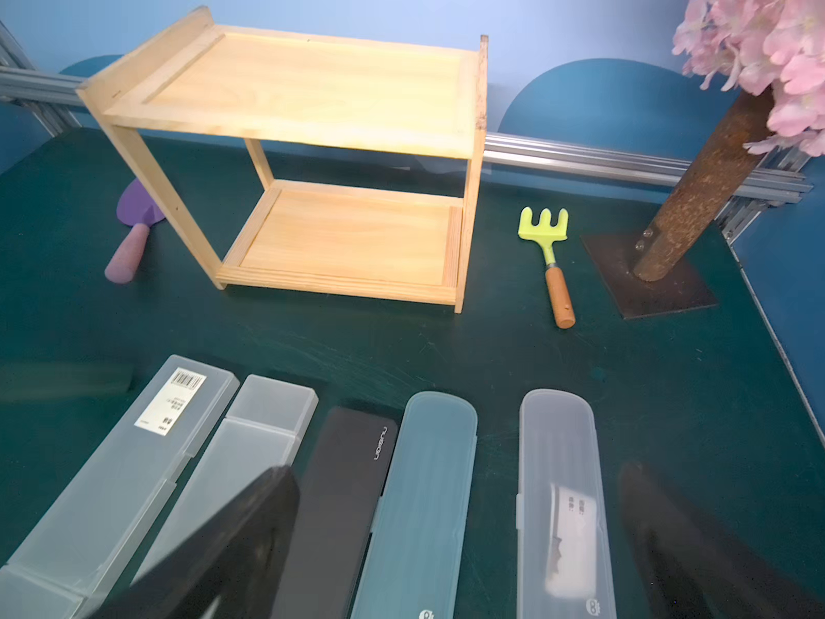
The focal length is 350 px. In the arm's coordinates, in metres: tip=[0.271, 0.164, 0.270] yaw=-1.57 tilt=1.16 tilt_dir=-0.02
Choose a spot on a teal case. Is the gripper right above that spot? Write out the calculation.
Teal case: pixel (408, 585)
Going straight down, the gripper lands at: (435, 566)
Gap right in the picture: about -0.022 m
Gap up in the picture: about -0.012 m
Picture right, in the arm's axes = (cos(yaw), sin(yaw)) = (cos(-1.57), sin(-1.57)) = (0.001, -1.000)
Picture up, in the arm's axes = (-sin(yaw), cos(yaw)) = (1.000, 0.001)
Move = gap right * picture right + gap up * picture up = -0.022 * (0.001, -1.000) + (-0.012) * (1.000, 0.001) = (-0.012, 0.022) m
New position = tip + move = (0.271, 0.164) + (-0.012, 0.022) = (0.259, 0.186) m
Distance to move = sqrt((-0.012)^2 + 0.022^2) = 0.025 m
Lined up (within 0.02 m)? 0.025 >= 0.02, so no
